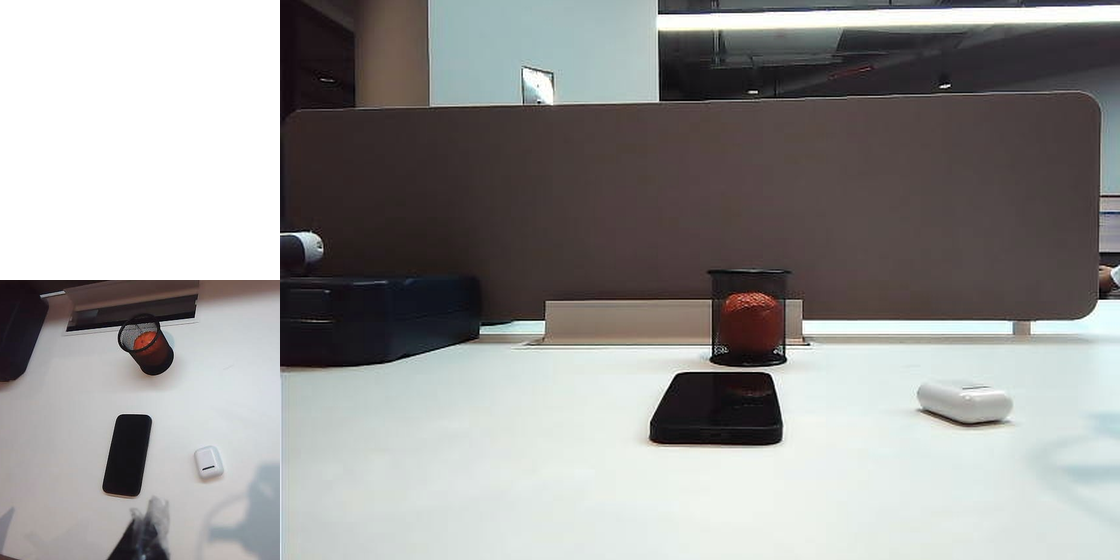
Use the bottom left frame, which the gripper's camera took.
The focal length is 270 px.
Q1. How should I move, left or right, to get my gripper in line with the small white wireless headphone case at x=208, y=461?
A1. Right.

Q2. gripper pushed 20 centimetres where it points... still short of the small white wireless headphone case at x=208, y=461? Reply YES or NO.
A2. YES.

